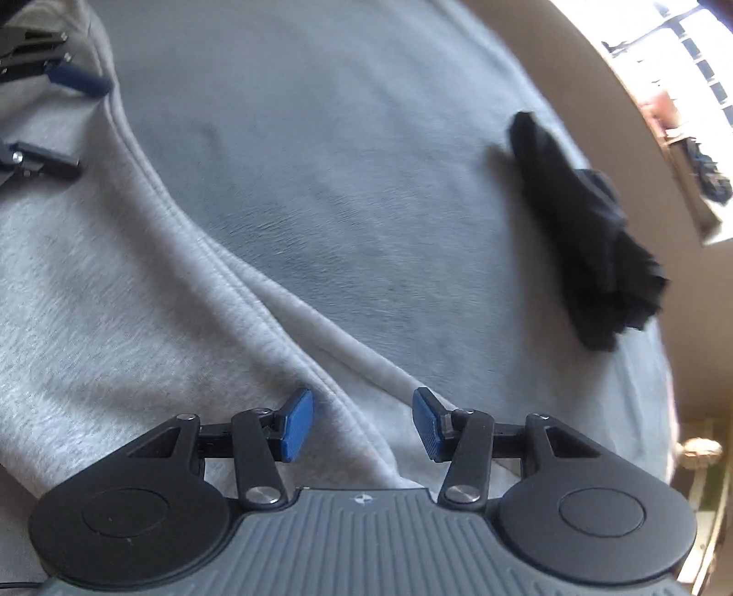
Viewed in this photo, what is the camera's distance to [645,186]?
29.97 inches

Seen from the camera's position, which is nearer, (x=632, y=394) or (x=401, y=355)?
(x=401, y=355)

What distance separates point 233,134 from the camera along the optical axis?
0.168 metres

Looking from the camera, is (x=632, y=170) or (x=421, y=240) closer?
(x=421, y=240)

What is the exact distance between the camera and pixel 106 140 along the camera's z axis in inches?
4.70

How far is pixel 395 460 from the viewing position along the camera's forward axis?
0.175 m

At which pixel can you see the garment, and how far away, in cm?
[114, 298], 12.5 cm

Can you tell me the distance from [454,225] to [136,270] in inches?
8.03

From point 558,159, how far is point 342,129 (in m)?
0.198

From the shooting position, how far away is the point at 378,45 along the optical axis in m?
0.245

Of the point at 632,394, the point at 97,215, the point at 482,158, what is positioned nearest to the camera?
the point at 97,215

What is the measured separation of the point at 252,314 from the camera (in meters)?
0.136

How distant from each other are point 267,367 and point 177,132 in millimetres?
144

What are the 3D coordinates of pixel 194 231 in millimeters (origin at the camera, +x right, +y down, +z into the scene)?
(-76, -37, 132)

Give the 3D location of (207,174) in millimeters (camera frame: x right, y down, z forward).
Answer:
(-86, -76, 157)

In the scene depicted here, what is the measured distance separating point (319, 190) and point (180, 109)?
0.103 meters

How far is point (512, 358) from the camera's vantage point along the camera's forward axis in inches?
9.54

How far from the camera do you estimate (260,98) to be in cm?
18.0
